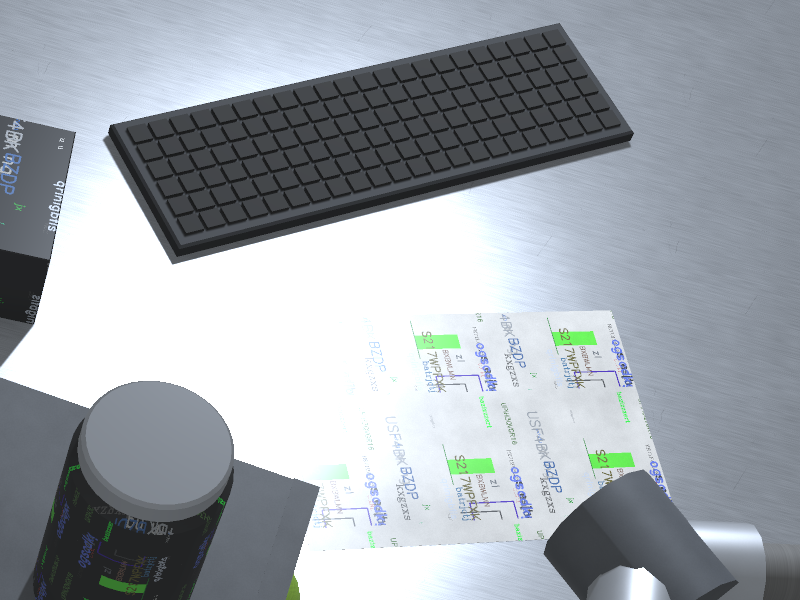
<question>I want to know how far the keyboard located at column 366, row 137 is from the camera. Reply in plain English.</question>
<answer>About 7.0 feet.</answer>
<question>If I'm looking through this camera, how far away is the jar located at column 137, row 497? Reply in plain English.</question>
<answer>Around 4.3 feet.</answer>
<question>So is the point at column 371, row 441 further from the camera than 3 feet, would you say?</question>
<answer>Yes.</answer>
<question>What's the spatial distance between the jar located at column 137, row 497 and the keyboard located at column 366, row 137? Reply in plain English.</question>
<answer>My estimate is 2.9 feet.</answer>
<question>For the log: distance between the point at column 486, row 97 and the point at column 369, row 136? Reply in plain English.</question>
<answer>Best guess: 0.4 feet.</answer>
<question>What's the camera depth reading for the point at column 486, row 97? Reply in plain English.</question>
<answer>It's 7.2 feet away.</answer>
